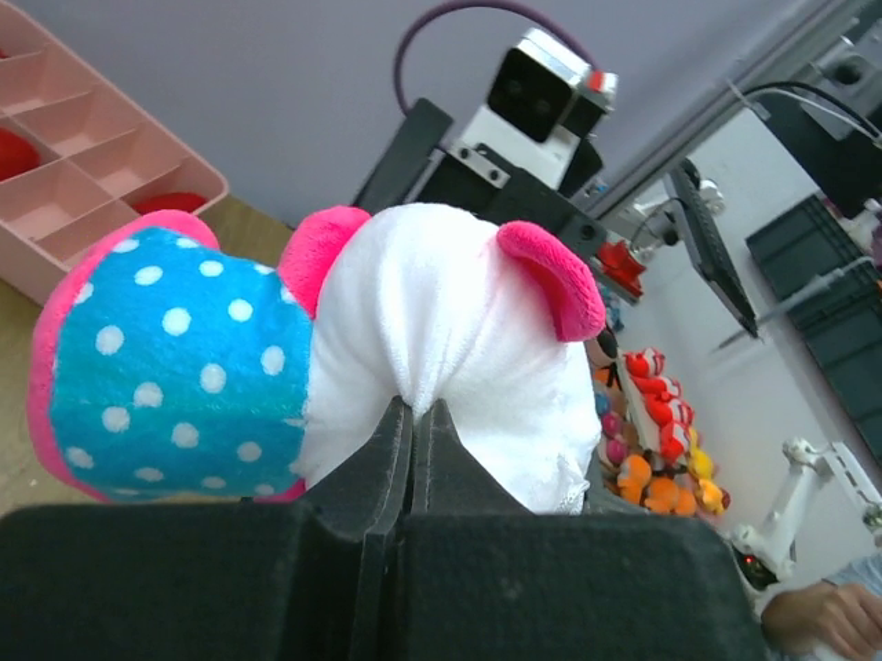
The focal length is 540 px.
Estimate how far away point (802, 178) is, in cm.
255.6
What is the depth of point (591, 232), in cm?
27.1
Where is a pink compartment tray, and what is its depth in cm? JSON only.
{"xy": [105, 159], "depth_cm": 60.2}
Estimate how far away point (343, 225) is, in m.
0.18
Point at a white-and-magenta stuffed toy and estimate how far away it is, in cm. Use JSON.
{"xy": [197, 371], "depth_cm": 14.5}
